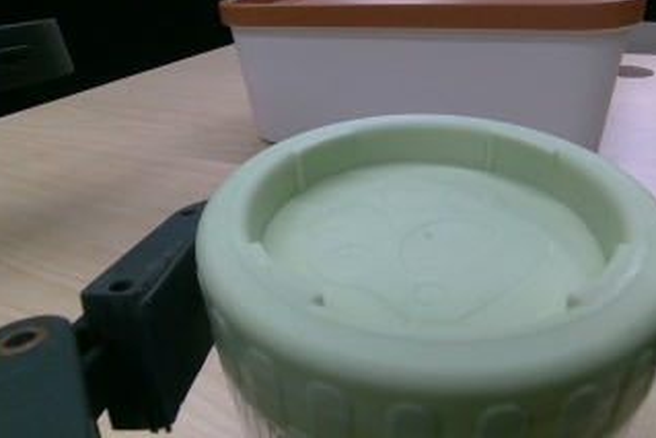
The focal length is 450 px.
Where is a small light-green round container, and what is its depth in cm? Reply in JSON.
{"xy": [443, 262], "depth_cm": 8.0}
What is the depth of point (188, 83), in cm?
50.6
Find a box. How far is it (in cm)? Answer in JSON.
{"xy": [496, 48], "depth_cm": 23.4}
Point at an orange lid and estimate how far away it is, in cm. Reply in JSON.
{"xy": [566, 3], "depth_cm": 21.0}
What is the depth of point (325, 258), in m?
0.081
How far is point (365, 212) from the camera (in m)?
0.091
